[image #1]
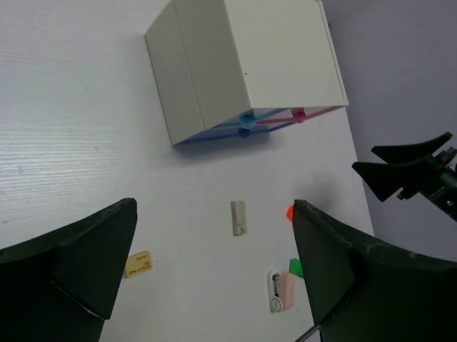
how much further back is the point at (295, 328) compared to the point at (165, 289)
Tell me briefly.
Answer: By about 144 mm.
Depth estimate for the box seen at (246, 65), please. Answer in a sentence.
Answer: It's about 292 mm away.
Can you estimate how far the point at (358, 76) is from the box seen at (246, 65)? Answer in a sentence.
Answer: I'd say 653 mm.
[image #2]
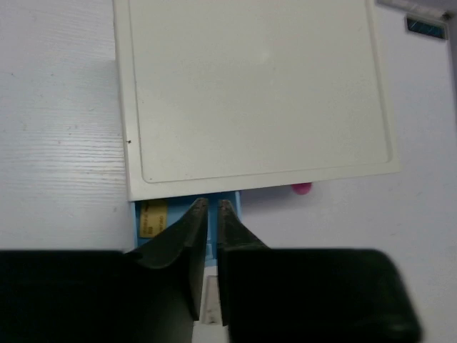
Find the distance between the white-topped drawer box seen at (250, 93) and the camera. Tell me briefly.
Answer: Close to 206 mm.
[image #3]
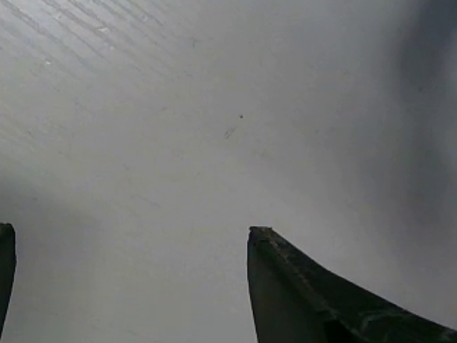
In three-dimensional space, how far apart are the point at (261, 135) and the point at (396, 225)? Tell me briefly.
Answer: approx 135 mm
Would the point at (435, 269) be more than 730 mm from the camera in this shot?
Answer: Nope
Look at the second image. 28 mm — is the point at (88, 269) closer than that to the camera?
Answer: Nope
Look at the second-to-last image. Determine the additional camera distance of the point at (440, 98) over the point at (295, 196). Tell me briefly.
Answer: Close to 131 mm.
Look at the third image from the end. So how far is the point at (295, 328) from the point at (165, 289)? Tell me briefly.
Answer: Approximately 283 mm.
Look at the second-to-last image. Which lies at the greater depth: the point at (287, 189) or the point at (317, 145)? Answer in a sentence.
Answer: It would be the point at (287, 189).
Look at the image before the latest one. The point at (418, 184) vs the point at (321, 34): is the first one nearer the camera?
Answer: Nope
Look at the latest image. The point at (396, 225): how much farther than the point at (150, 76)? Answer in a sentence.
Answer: My estimate is 132 mm.
